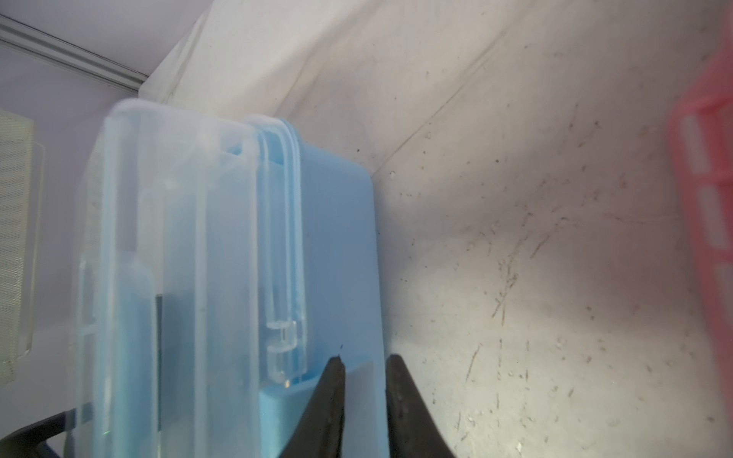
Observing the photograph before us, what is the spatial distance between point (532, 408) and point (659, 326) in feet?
0.209

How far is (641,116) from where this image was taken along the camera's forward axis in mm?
112

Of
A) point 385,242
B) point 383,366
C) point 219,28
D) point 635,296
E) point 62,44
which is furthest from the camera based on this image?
point 62,44

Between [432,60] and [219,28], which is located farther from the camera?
[219,28]

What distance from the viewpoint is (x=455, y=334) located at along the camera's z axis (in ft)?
0.496

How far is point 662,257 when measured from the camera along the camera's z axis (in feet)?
0.349

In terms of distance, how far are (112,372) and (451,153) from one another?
18.1 centimetres

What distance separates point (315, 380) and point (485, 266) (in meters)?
0.103

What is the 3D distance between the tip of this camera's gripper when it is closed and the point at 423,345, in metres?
0.079

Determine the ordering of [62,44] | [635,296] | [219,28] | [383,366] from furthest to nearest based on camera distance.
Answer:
[62,44], [219,28], [383,366], [635,296]

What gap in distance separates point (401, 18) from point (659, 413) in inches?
9.51

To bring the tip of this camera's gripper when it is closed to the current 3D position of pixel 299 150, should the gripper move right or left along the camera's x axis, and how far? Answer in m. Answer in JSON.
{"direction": "left", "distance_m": 0.029}

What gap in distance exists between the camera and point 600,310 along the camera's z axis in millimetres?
116

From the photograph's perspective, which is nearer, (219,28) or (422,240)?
(422,240)

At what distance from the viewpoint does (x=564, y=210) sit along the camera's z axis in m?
0.126

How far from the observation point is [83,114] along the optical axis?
19.12 inches

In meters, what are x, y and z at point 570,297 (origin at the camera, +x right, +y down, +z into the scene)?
(0.100, 0.033, 0.122)

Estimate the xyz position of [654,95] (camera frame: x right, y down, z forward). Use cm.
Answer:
(12.7, -5.2, 11.1)

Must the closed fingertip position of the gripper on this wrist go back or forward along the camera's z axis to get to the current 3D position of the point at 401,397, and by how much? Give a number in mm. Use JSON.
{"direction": "back", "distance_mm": 23}

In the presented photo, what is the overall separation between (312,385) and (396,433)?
1.99 inches

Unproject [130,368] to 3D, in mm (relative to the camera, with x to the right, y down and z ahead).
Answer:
(-83, 48, 92)

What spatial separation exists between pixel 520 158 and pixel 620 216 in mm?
48

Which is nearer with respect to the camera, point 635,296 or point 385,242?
point 635,296

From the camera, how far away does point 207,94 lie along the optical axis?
353 millimetres

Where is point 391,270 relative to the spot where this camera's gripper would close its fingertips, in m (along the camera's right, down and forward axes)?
(0.020, -0.021, 0.081)

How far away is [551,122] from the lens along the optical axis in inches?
5.15

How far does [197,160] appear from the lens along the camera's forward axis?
3.93 inches
